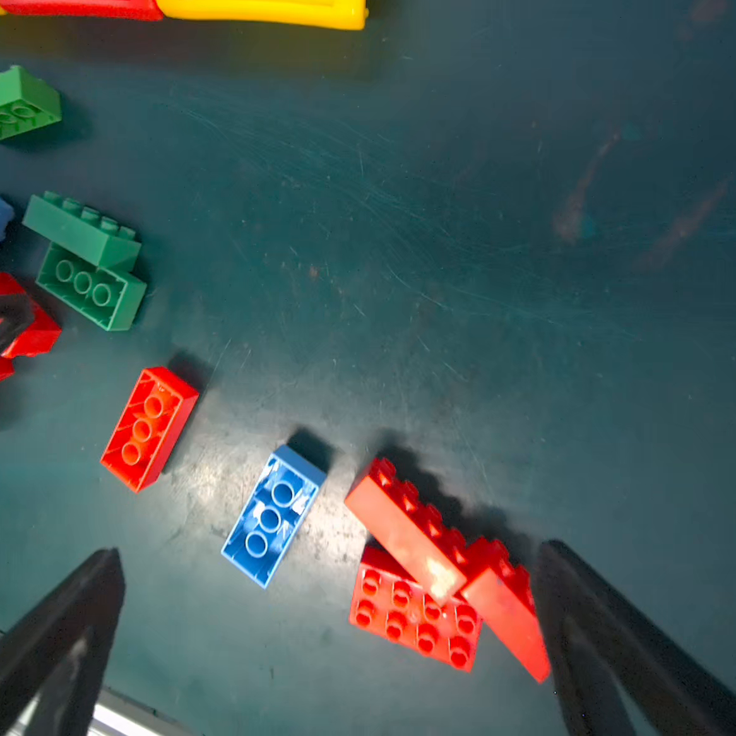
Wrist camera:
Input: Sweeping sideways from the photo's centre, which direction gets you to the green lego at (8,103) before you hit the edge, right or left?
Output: Left.
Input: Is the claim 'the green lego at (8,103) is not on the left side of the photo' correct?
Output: No.
